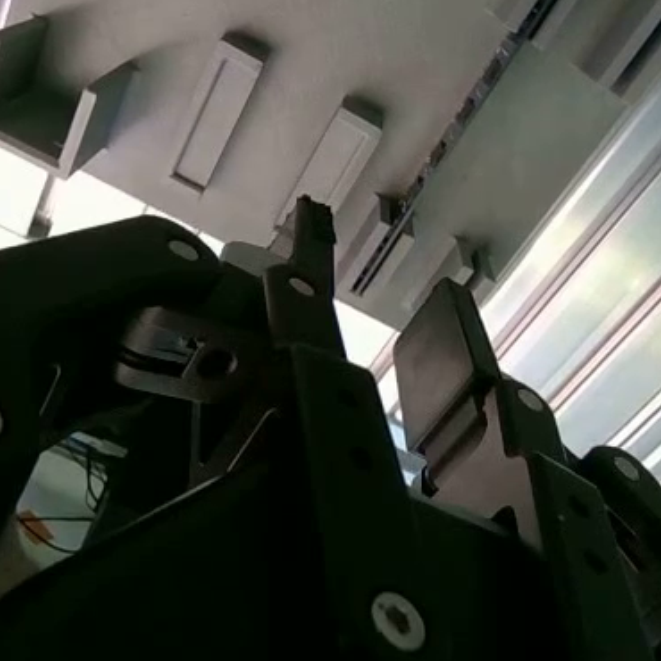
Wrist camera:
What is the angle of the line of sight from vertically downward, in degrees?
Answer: 32
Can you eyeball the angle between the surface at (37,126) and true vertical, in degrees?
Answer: 3
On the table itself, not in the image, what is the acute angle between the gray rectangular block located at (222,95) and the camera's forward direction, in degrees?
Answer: 26
